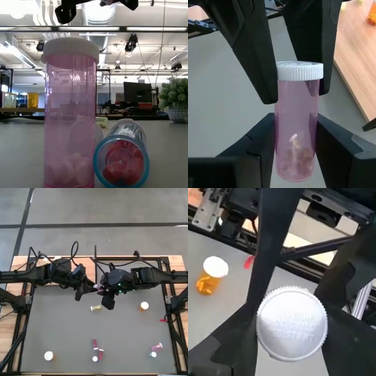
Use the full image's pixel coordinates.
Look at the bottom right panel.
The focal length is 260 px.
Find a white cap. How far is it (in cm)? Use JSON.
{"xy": [292, 324], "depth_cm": 9.3}
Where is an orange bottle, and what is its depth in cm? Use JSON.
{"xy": [210, 275], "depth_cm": 45.9}
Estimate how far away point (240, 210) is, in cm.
55.5
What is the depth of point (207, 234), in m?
0.603
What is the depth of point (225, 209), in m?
0.589
